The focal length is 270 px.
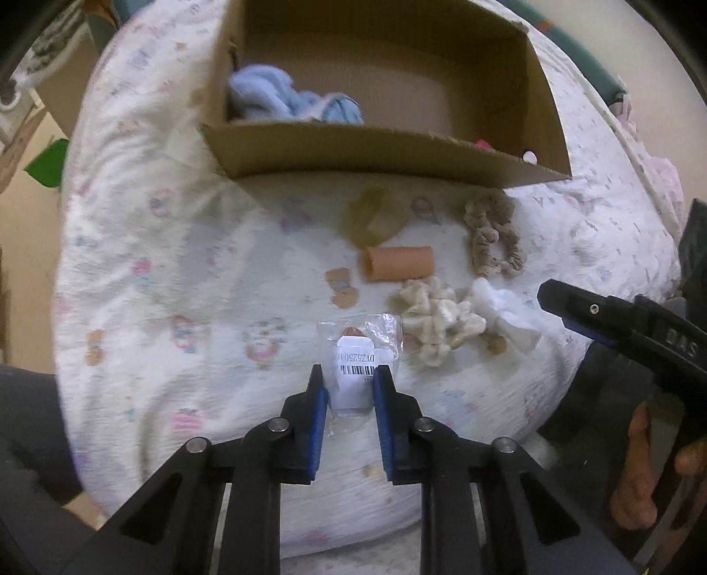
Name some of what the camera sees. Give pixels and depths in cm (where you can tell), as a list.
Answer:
- blue plush (291, 100)
- cardboard box (389, 150): 15.0 cm
- orange tube (400, 262): 18.8 cm
- white barcode label (359, 354): 12.4 cm
- beige scrunchie (493, 239): 19.8 cm
- cream scrunchie (435, 320): 16.6 cm

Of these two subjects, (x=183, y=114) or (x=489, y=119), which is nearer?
(x=183, y=114)

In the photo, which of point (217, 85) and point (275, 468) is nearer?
point (275, 468)

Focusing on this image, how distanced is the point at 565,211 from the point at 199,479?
15.76 inches

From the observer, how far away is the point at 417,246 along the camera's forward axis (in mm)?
201

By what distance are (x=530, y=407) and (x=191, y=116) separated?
1.263ft

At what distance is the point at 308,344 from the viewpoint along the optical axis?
0.557 feet

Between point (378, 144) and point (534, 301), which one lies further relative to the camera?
point (534, 301)

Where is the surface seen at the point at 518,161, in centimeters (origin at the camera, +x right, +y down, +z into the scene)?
(11.6, -9.7, 14.3)

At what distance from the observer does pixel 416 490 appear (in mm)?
138

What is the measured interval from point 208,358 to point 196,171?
0.139 m

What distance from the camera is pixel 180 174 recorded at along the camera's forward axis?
0.163 metres

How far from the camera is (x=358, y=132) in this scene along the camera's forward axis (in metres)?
0.123

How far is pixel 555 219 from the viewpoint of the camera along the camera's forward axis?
23.5 cm

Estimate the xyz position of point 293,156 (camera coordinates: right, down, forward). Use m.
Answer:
(-0.036, -0.093, 0.155)

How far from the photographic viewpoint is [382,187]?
0.664ft

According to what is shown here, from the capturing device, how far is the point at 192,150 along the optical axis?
0.176m

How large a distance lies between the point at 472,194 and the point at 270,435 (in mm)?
248
